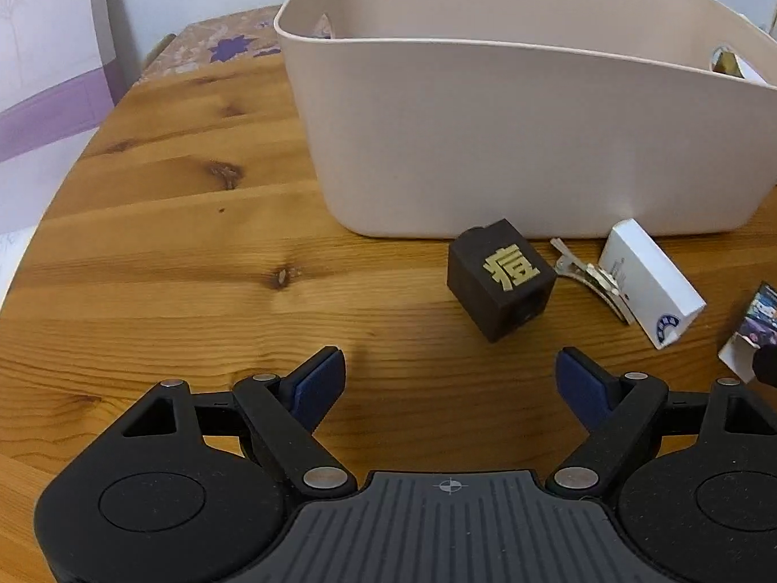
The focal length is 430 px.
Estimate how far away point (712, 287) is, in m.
0.215
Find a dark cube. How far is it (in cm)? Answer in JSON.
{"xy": [501, 281], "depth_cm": 17.6}
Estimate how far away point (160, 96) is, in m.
0.341
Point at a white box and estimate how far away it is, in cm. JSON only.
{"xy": [657, 291], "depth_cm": 18.0}
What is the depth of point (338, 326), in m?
0.193
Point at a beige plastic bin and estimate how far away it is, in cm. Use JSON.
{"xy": [549, 93], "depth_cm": 14.2}
